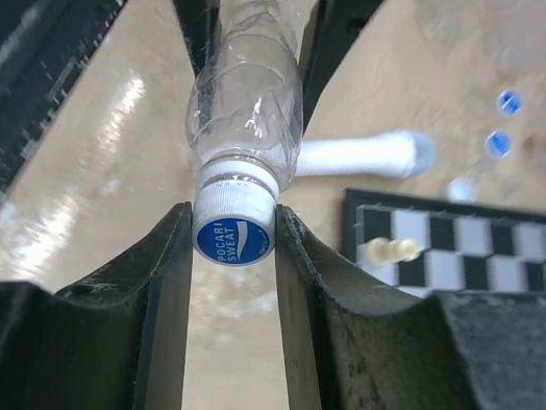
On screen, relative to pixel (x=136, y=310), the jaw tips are higher.
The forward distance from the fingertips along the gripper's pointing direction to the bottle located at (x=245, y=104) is 41mm.
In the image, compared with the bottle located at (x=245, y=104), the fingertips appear lower.
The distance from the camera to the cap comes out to 133mm.
